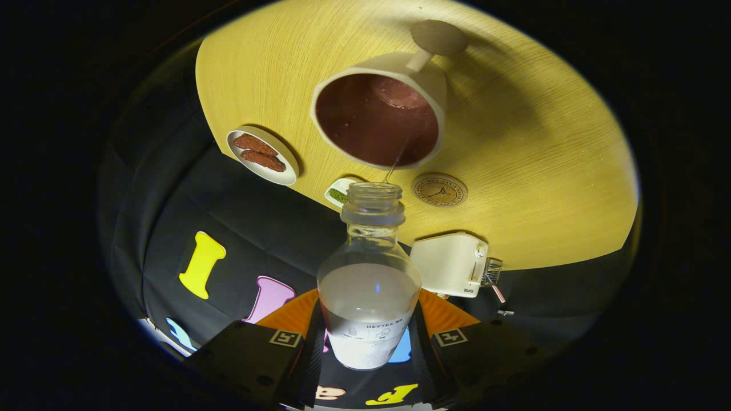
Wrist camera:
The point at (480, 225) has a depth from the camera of 14 in.
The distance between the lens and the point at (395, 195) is 4 in.
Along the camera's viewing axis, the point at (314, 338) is 3 in out.
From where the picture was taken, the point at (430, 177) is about 11 in away.
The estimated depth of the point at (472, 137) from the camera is 7 in.
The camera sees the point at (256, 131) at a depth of 11 in.
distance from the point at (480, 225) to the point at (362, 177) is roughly 11 in
